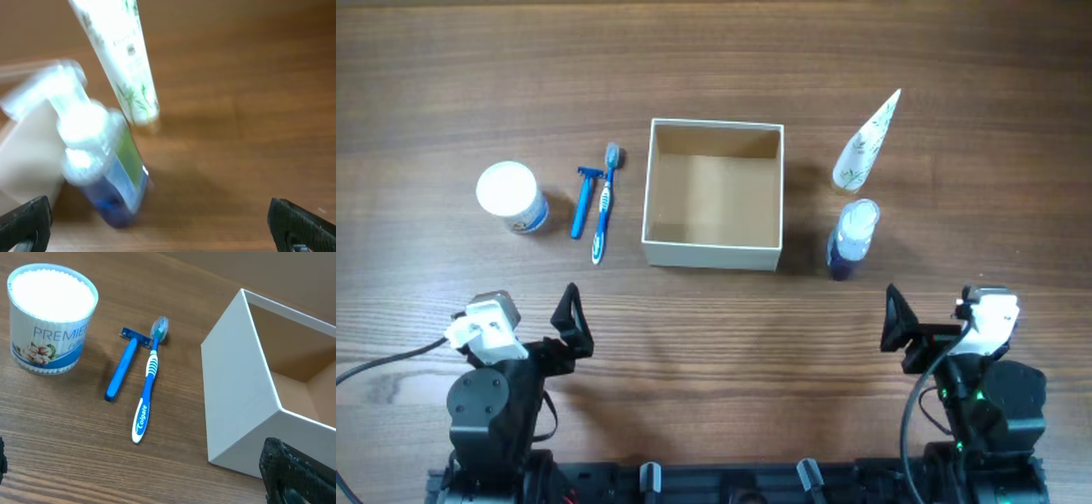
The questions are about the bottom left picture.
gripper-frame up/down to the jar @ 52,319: up 0.002 m
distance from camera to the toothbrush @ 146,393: 0.288 m
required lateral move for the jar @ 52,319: left
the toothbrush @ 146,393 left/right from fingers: right 0.013 m
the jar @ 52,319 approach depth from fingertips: 0.142 m
